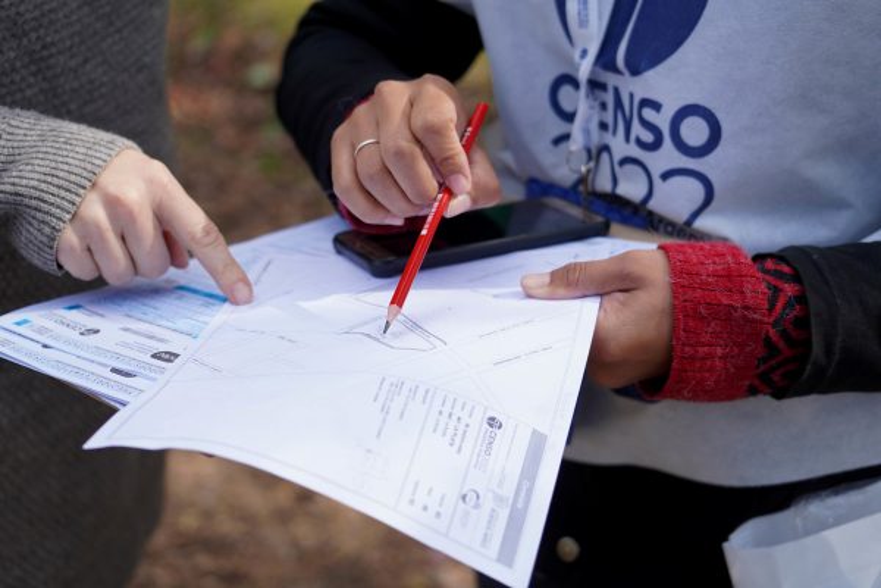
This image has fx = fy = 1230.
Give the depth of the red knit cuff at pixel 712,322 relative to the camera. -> It's 60.7 cm away.
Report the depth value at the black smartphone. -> Close to 72.1 cm.
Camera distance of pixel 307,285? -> It's roughly 69.2 cm from the lens.
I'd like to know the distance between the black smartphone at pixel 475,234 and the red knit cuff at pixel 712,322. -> Close to 16.8 cm.
